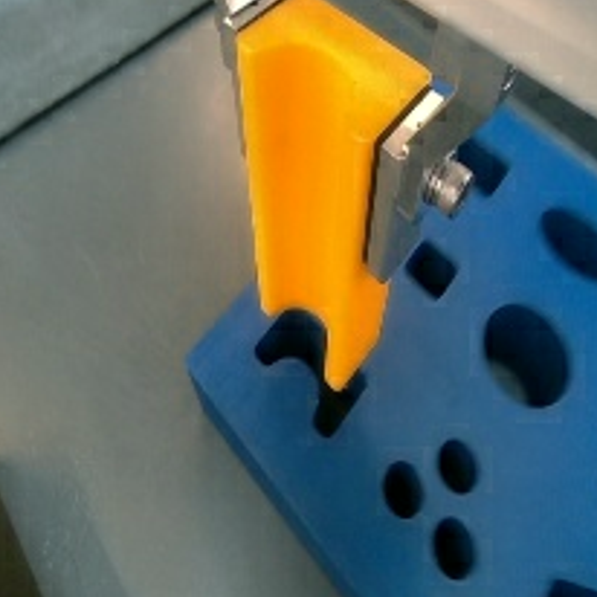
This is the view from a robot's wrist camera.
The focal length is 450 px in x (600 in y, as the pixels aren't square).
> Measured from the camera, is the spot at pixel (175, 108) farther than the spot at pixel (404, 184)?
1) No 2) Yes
2
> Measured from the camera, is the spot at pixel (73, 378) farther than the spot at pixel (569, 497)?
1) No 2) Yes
2
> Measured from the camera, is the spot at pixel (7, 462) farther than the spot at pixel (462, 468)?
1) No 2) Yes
2
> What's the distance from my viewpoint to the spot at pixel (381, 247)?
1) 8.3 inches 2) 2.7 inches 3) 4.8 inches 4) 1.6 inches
3
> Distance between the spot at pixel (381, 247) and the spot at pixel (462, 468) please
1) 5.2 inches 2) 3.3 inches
1
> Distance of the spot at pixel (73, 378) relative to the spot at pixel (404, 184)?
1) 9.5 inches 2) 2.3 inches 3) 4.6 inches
1
